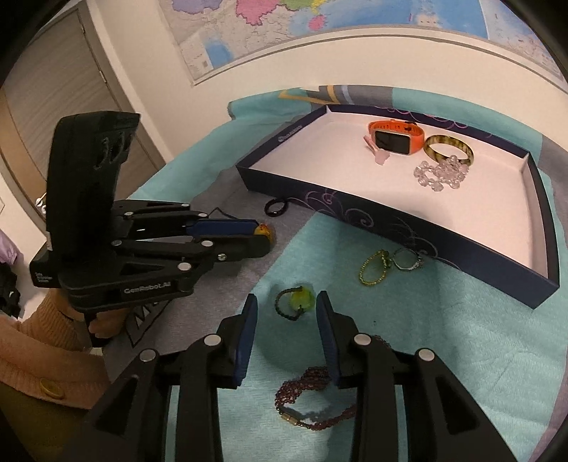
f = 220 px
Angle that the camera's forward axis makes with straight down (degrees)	45
